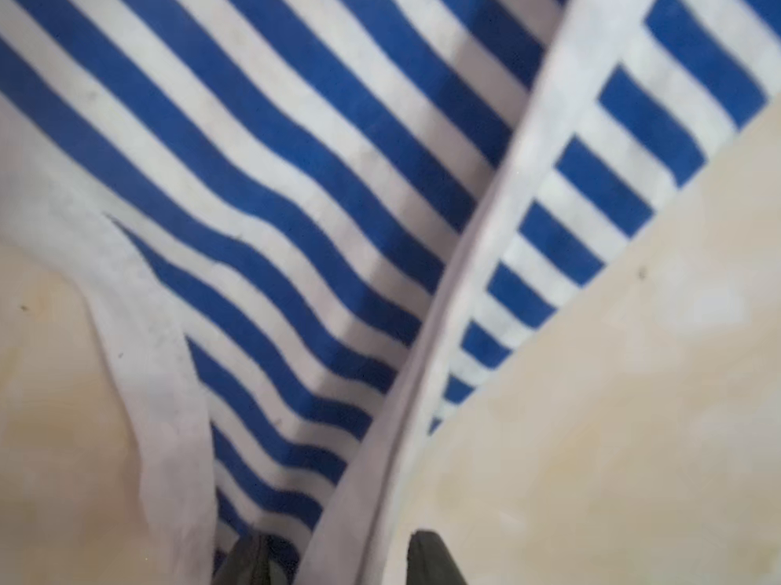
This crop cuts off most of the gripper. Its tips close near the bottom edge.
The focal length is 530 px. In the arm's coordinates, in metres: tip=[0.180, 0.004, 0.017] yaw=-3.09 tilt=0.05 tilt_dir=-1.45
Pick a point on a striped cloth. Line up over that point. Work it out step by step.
Striped cloth: at (374, 56)
Where the gripper would land: (323, 561)
Offset right in the image ≈ 0.007 m
Offset up in the image ≈ 0.081 m
Image right, in the arm's axes = (cos(yaw), sin(yaw)) = (cos(-3.09), sin(-3.09)) = (-0.999, -0.052)
Image up, in the arm's axes = (-sin(yaw), cos(yaw)) = (0.052, -0.999)
Move = offset right × image right + offset up × image up = 0.007 × (-0.999, -0.052) + 0.081 × (0.052, -0.999) = (-0.003, -0.081) m
Goal = tip + move = (0.180, 0.004) + (-0.003, -0.081) = (0.177, -0.077) m
Distance to move = √((-0.003)² + (-0.081)²) = 0.081 m
Already lined up (within 0.02 m)? 0.081 ≥ 0.02, so no
